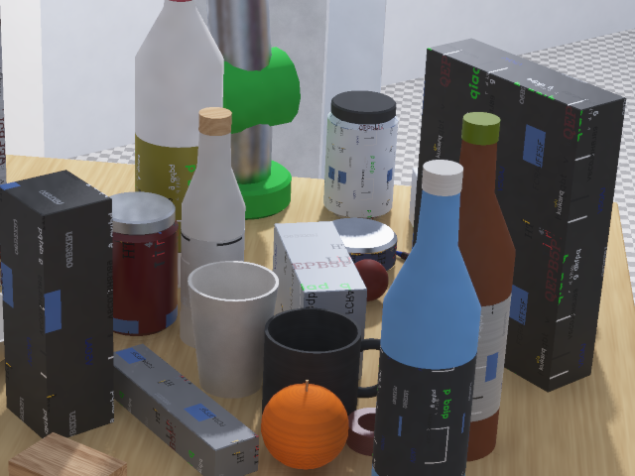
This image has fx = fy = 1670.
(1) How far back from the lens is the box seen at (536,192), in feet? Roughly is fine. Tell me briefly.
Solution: That's 5 ft.
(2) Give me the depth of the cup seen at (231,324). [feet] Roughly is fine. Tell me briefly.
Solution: The depth is 5 ft.
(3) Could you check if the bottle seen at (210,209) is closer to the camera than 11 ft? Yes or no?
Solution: Yes
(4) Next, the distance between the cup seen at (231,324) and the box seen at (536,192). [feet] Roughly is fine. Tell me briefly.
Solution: They're about 1 ft apart.
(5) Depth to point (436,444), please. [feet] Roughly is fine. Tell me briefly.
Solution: It's about 4 ft away.
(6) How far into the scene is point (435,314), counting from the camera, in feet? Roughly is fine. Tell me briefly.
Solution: 4 ft from the camera.
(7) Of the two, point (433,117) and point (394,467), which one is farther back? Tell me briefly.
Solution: Point (433,117) lies farther out.
